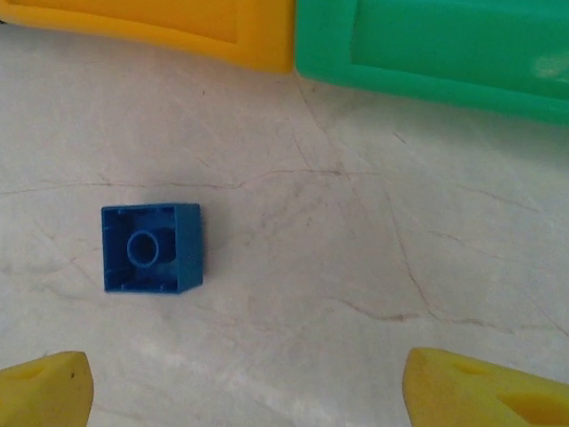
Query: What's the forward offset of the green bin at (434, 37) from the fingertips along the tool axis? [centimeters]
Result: about 3.8 cm
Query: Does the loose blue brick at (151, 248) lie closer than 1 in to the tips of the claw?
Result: nope
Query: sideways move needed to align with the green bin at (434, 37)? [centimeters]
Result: 4.4 cm right
